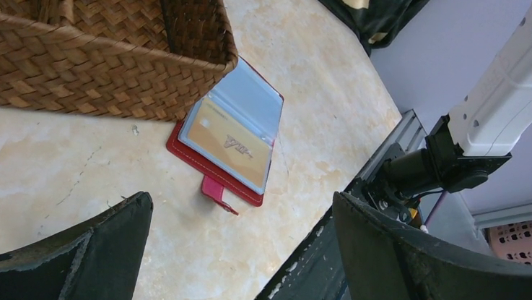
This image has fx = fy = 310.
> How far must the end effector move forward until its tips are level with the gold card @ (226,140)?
Estimated 11.5 cm.
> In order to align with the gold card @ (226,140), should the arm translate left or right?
From what I can see, left.
